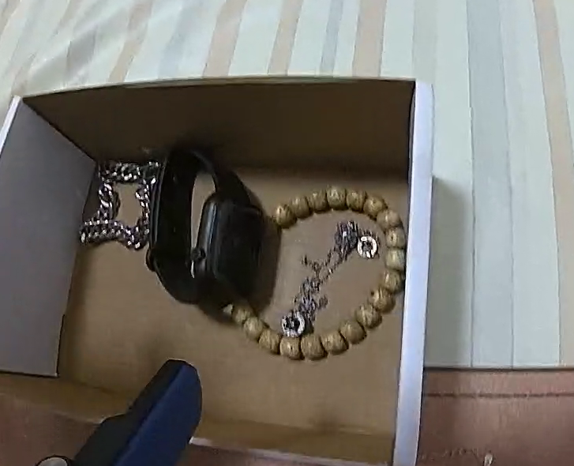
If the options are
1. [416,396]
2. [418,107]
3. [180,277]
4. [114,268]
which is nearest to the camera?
[416,396]

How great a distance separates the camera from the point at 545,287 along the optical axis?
0.604 ft

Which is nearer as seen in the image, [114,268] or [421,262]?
[421,262]

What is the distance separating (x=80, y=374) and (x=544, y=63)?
0.929ft

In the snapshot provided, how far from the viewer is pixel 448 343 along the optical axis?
188 millimetres

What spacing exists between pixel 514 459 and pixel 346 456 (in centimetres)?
9.0

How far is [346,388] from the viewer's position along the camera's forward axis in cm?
19.2

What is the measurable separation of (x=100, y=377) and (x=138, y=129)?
0.387 ft

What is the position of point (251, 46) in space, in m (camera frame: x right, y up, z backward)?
(-0.023, 0.103, -0.258)

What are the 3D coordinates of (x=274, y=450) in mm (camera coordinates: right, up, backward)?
(-6, -61, -128)

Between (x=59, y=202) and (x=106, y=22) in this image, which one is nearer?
(x=59, y=202)

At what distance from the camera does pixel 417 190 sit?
13.6 cm

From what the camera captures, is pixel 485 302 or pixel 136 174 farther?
pixel 136 174

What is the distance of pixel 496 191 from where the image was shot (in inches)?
7.95

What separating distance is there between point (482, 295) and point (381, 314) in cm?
4.3

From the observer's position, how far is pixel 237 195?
0.199m

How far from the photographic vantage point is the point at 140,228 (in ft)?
0.769

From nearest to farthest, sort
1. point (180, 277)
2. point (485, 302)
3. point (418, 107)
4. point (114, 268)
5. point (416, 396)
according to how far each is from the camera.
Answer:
point (416, 396), point (418, 107), point (485, 302), point (180, 277), point (114, 268)

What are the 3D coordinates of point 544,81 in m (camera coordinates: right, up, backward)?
(0.126, 0.077, -0.210)

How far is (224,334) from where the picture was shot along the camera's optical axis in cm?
21.2

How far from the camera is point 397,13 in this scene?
243 mm

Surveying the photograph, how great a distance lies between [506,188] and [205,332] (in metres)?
0.150

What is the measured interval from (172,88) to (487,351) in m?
0.163
